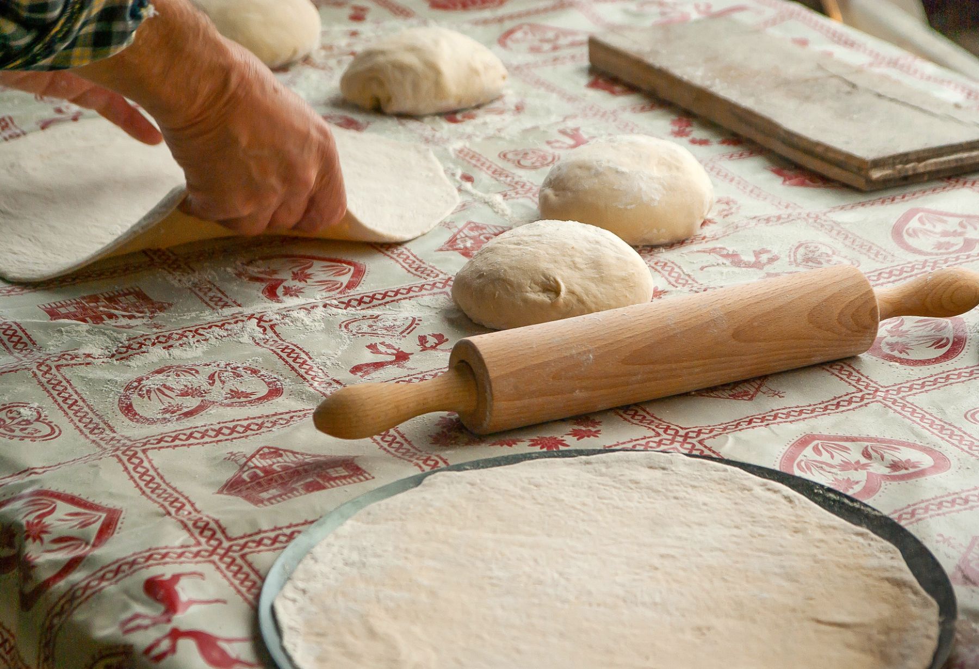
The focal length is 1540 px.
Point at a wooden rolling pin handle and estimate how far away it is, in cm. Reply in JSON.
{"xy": [392, 404], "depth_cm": 84.7}
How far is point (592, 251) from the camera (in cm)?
99.6
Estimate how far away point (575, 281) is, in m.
0.976
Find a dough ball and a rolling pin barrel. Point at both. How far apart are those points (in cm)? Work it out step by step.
Dough ball: pixel (550, 276), depth ≈ 97.3 cm
Rolling pin barrel: pixel (667, 348), depth ≈ 89.2 cm
Gap across the image ≈ 7.8 cm
Depth gap = 97.3 − 89.2 = 8.1 cm
Total distance = √(gap across the image² + depth gap²) = √(7.8² + 8.1²) = 11.2 cm
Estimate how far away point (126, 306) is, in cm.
103.7
